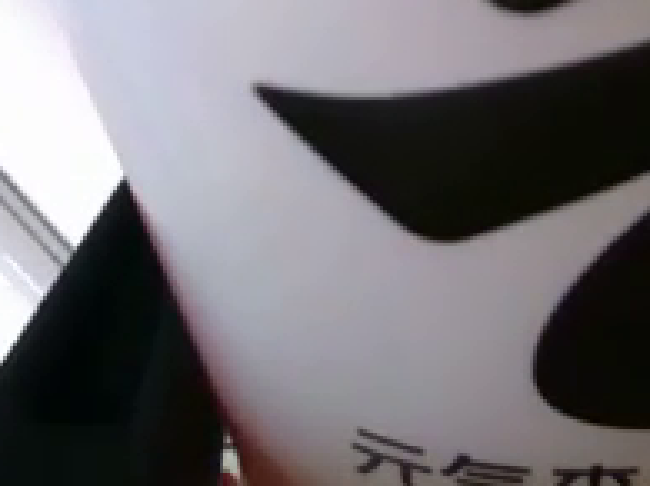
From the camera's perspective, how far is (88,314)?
93 millimetres

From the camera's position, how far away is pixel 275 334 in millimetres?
74

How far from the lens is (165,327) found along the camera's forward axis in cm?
9.2

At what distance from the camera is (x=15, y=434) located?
8.3 centimetres

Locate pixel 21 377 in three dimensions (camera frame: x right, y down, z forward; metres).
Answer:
(-0.022, 0.010, 0.087)

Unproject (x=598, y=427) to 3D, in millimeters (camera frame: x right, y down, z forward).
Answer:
(18, 12, 71)

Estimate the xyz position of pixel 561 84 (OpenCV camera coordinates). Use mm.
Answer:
(12, -8, 52)

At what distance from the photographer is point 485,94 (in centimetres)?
5.3

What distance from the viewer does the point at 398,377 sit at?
0.232ft

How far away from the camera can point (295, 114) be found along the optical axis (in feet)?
0.19

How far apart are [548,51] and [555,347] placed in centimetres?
2.1

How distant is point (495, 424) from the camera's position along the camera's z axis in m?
0.07

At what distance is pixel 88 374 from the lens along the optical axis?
0.09m
